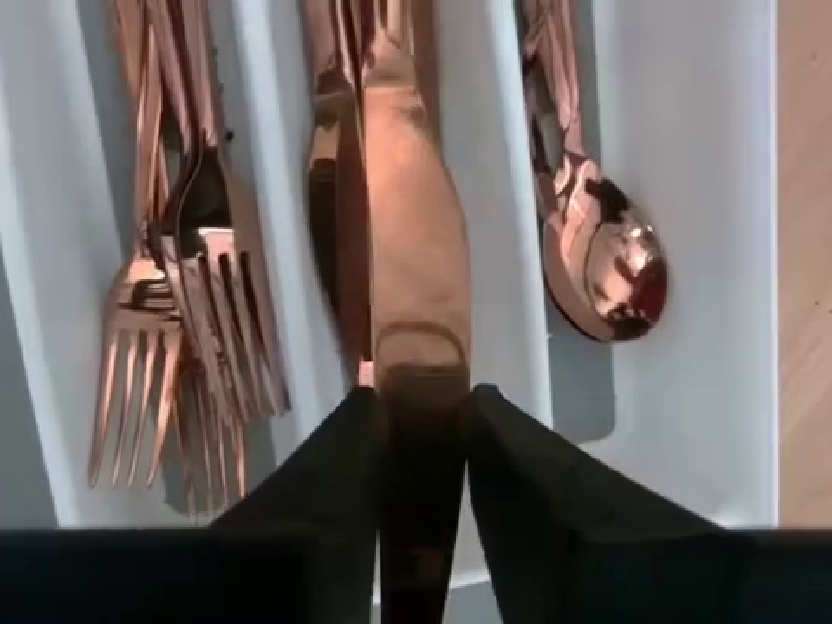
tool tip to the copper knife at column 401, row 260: 3.2 cm
